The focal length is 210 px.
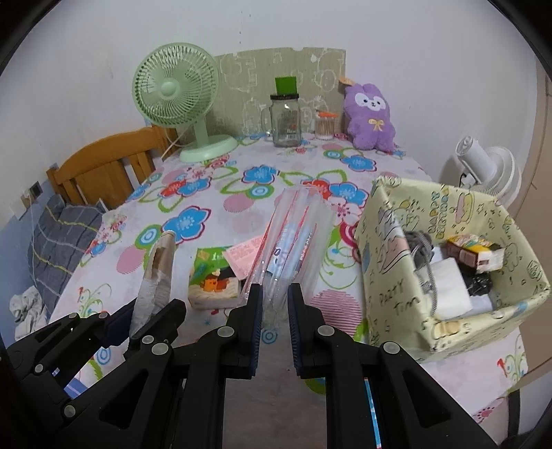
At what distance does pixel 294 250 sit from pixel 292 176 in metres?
0.289

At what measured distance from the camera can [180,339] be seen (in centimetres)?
18.2

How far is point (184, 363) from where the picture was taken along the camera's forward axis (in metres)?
0.063

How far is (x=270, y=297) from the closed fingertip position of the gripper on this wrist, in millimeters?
5

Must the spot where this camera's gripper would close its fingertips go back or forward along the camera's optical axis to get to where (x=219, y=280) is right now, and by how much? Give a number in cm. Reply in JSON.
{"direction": "forward", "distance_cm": 8.0}

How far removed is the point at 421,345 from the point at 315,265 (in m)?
0.086

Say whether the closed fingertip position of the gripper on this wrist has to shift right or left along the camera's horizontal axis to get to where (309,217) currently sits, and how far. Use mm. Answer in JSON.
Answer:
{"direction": "right", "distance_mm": 22}

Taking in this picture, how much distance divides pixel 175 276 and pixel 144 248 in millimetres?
94

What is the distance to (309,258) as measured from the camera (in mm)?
135

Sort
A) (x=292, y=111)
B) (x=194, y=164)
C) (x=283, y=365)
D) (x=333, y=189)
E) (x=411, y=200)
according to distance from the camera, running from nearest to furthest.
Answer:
(x=283, y=365), (x=411, y=200), (x=333, y=189), (x=292, y=111), (x=194, y=164)

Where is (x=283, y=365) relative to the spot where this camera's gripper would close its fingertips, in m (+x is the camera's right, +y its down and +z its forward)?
(0.006, 0.076, 0.032)

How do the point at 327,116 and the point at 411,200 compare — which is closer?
the point at 411,200

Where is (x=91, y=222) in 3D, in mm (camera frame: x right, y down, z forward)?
(-786, -61, 661)

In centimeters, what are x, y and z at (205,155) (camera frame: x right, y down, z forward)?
(-17.9, -21.1, 50.2)

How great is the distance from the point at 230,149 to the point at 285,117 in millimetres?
173

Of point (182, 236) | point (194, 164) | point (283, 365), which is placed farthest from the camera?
point (194, 164)

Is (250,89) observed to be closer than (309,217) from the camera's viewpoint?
No

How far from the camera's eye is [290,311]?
9.8 centimetres

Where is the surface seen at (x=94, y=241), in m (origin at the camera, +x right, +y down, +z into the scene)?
(-0.356, 0.009, 0.308)

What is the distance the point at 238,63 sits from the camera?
1.515ft

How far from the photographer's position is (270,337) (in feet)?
0.598

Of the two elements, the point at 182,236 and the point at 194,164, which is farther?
the point at 194,164

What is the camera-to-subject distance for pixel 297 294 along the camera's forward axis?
0.105m

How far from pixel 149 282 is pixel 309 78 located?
2.096ft

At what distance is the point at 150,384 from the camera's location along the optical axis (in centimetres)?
4.6

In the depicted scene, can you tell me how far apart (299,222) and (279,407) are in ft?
0.489

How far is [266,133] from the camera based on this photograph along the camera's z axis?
616 mm
